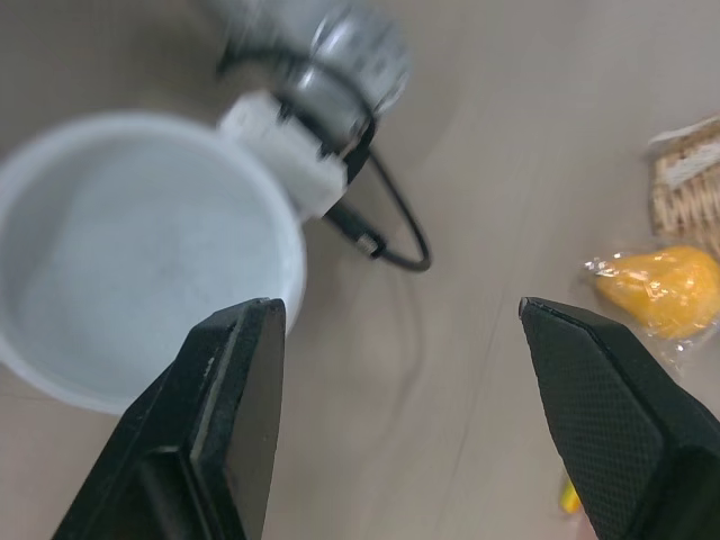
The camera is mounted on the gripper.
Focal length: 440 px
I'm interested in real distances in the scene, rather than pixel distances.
Question: Measure the spot at pixel 572,474 to the spot at pixel 371,370, straight line.
Answer: 19.0 cm

Question: Measure the spot at pixel 675,286 to the spot at pixel 632,510, straight line.
Answer: 32.6 cm

Question: Measure the spot at pixel 358,469 to the spot at pixel 341,80, straight line.
Answer: 21.2 cm

Question: Find out if the spot at pixel 632,510 is farther than 5 cm from the camera
Answer yes or no.
Answer: Yes

Question: Work out whether the spot at pixel 358,469 or the spot at pixel 572,474 is the more distant one.
Answer: The spot at pixel 358,469

Question: Which is farther out, the spot at pixel 371,370 or the spot at pixel 675,286?
Answer: The spot at pixel 675,286

Question: depth from camera for the spot at pixel 336,185
Answer: 18.4 cm

